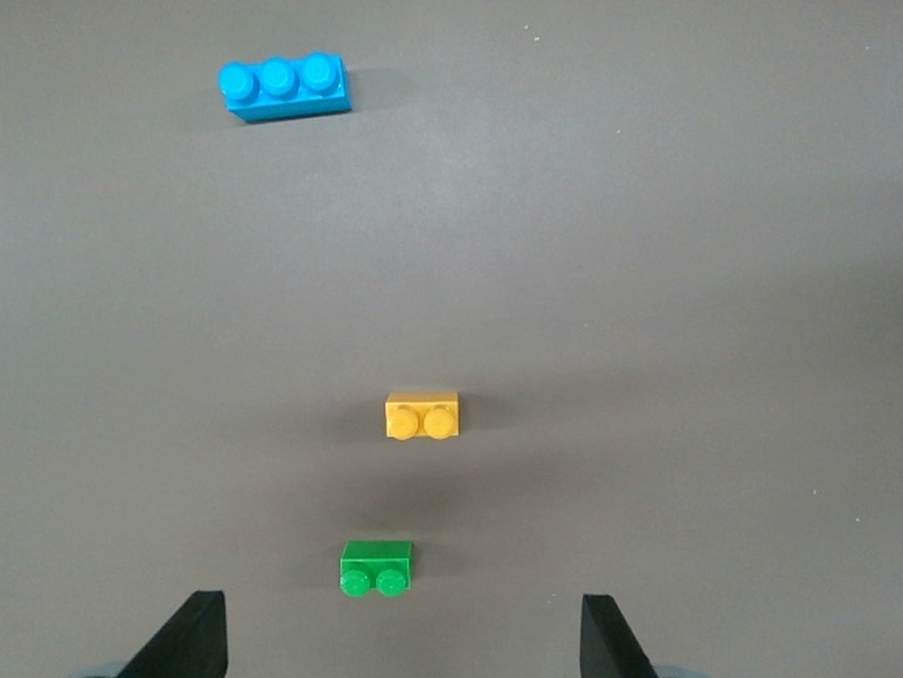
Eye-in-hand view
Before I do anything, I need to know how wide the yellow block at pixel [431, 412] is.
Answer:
3.7 centimetres
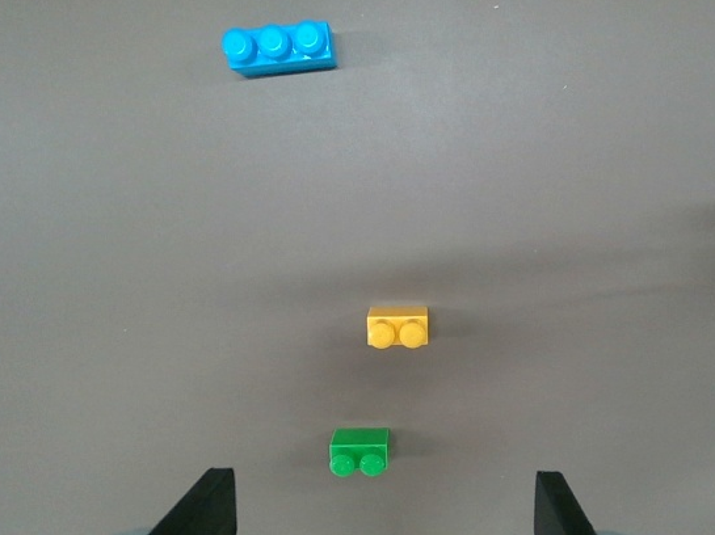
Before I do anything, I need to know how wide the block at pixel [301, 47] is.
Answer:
4.2 centimetres
